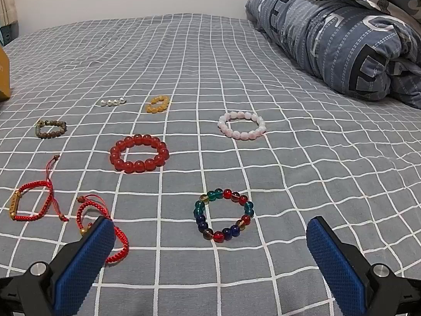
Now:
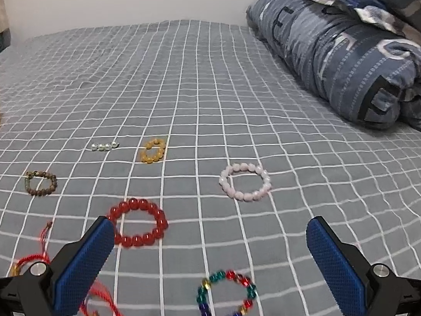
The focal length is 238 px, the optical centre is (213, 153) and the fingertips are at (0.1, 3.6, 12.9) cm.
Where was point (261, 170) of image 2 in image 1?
[257, 117]
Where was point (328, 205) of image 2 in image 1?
[321, 146]
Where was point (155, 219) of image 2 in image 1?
[157, 151]
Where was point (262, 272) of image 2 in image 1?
[259, 194]
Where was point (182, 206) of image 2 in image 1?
[183, 142]
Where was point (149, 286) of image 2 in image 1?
[147, 203]
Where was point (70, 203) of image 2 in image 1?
[78, 142]
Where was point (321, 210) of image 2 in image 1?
[314, 149]
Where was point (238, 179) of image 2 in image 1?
[235, 125]
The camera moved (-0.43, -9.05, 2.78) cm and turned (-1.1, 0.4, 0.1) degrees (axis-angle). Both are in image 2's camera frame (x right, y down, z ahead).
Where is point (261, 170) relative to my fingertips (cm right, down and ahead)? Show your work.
Match in image 1: (257, 117)
Lens distortion: small
Corrected for the turn = (257, 117) rotated by (1.1, -0.4, -0.1) degrees = (255, 112)
Shift in y = 112 − 170 = -58 px
Pixels from centre = 112 − 153 = -41 px
Depth = (focal length × move down − pixels from centre × move ahead) ÷ shift = (238 × (-9.05) − (-41) × 2.78) ÷ (-58) = (-2153.9 − (-113.98)) ÷ (-58) = -2039.92 ÷ (-58) = 35.2 cm
Right of the camera = (x − centre x) × depth ÷ focal length = (261 − 213) × 35.2 ÷ 238 = 7.1 cm
Down from the camera = (y − centre y) × depth ÷ focal length = (170 − 153) × 35.2 ÷ 238 = 2.5 cm
Offset = (right, down, depth) − fingertips = (7.1, 2.5, 35.2) − (0.1, 3.6, 12.9) = (7.0, -1.1, 22.3) cm
Would closing now pinch that exact spot? no
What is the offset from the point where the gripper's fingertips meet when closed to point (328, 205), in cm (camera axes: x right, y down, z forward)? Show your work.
Match in image 1: (321, 146)
Lens distortion: too large to triangulate
Estimated depth ≈ 30.4 cm
Right of the camera ≈ 16.4 cm
Down from the camera ≈ 7.4 cm
Offset = (right, down, depth) − fingertips = (16.4, 7.4, 30.4) − (0.1, 3.6, 12.9) = (16.3, 3.8, 17.5) cm
Would closing now pinch that exact spot? no
